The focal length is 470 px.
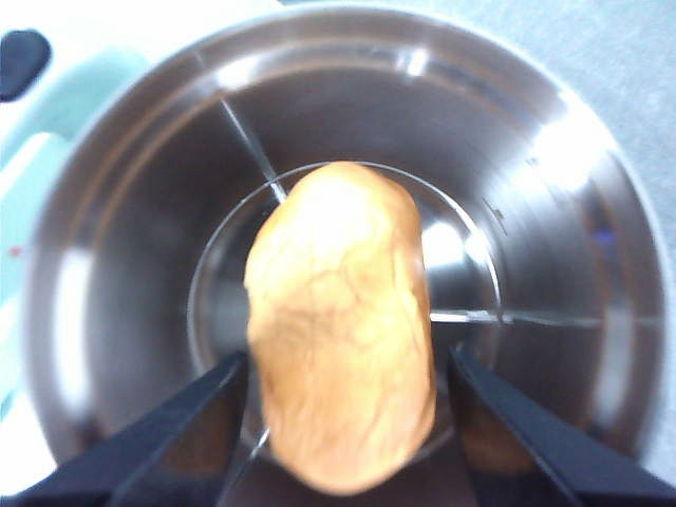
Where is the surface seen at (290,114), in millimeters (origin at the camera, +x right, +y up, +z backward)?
(-17, 41, -143)

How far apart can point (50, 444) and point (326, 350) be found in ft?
0.23

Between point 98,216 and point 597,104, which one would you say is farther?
point 597,104

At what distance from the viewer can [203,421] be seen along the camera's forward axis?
9.2 centimetres

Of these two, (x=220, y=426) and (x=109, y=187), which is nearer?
(x=220, y=426)

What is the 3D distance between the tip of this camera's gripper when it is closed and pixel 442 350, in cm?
9.0

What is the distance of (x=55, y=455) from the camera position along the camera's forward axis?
0.11 metres

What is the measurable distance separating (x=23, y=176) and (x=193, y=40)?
0.302 feet

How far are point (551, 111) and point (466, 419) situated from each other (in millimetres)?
80

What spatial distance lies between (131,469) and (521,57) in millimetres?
120

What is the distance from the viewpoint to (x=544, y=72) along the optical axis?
118 mm

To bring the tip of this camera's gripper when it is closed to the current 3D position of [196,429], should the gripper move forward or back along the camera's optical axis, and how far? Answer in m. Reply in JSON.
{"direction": "back", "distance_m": 0.033}

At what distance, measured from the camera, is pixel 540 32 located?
0.894ft

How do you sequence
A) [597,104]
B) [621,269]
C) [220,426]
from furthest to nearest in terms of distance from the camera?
[597,104], [621,269], [220,426]

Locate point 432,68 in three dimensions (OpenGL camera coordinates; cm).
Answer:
(2.3, 4.9, -12.8)

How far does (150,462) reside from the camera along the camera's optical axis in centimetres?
7.4

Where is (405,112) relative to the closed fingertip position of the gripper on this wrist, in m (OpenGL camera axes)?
(0.016, 0.071, -0.018)

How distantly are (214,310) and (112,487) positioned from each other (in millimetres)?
127

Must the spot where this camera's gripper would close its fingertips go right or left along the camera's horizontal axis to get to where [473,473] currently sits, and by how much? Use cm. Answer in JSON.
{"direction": "right", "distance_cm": 2.7}

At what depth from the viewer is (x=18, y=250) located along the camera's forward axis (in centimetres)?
16.8

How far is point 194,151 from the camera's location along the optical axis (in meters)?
0.14

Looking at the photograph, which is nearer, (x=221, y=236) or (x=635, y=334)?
(x=635, y=334)

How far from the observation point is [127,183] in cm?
13.4

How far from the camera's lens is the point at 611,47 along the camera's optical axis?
27.1 centimetres

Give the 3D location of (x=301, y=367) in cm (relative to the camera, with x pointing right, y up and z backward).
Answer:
(-1.1, -2.8, -11.7)

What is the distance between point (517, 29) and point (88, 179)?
0.25 m

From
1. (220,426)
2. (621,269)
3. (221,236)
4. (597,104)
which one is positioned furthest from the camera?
(597,104)
